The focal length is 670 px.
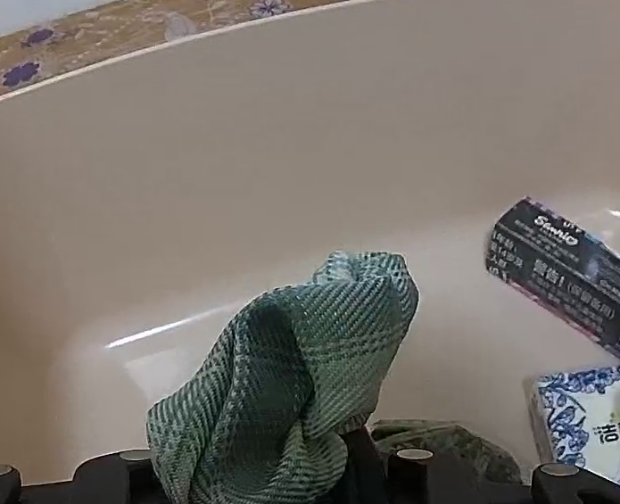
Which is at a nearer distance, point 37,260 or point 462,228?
point 37,260

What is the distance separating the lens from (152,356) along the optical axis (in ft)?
0.849

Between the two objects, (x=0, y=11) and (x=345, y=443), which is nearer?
(x=345, y=443)

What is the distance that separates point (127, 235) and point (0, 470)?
149mm

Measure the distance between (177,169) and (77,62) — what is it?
0.267 m

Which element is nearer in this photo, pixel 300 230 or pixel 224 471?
pixel 224 471

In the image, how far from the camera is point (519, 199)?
0.281m

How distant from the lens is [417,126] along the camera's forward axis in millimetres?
242

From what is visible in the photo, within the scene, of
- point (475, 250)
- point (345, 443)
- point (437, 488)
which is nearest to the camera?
point (437, 488)

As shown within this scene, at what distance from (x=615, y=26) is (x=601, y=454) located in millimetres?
159

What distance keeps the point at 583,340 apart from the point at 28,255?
0.701ft

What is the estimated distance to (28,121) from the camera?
0.193m

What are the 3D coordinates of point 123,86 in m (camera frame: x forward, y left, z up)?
(0.198, 0.058, 0.052)

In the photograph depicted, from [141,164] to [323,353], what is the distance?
0.138 metres

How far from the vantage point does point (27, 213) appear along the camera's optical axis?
8.32 inches

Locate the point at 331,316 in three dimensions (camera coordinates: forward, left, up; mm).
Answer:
(103, -3, -10)

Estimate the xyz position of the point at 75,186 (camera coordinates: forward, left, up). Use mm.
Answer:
(214, 79, 22)

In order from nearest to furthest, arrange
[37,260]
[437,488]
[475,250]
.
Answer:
[437,488] → [37,260] → [475,250]

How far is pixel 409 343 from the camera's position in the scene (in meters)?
0.256

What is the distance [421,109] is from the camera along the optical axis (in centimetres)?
23.8

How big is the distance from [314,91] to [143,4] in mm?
334

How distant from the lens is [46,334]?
242 millimetres

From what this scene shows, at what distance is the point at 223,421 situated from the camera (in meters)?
0.098
